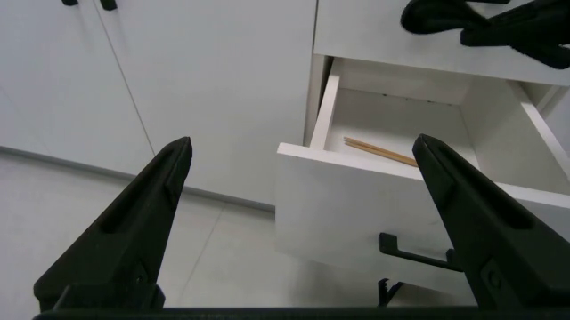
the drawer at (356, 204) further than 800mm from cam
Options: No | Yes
No

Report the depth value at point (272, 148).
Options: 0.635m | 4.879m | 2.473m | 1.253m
0.635m

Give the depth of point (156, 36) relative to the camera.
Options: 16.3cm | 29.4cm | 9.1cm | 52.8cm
52.8cm

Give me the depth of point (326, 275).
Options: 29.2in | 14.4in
29.2in

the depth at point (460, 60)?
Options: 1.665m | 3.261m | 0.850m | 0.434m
0.434m

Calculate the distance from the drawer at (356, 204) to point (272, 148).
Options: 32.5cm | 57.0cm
32.5cm

